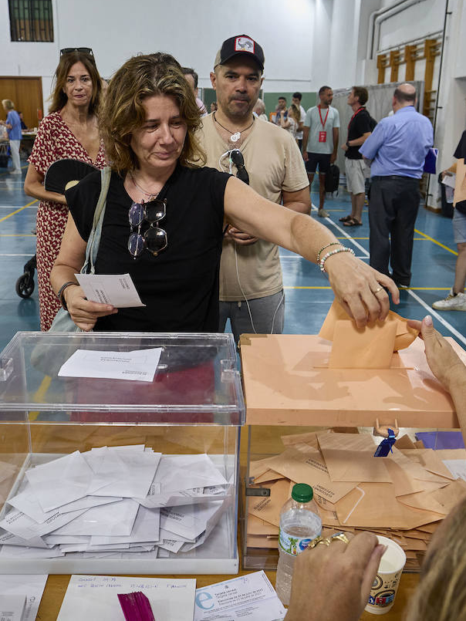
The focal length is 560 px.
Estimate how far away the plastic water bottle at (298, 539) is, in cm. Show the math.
Opposite edges: (295, 483), (288, 606)
True size ≈ 23.5 cm
Size in the image = √((295 - 288)² + (606 - 483)²) = 123 px
Distance from the camera = focal length · true size / size in the image = 560 · 23.5 / 123 = 107.0 cm
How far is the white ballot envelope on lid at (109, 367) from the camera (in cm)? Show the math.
Opposite edges: (60, 366), (158, 366)
True size ≈ 22.2 cm
Size in the image = 158 - 60 = 98 px
Distance from the camera = focal length · true size / size in the image = 560 · 22.2 / 98 = 126.9 cm
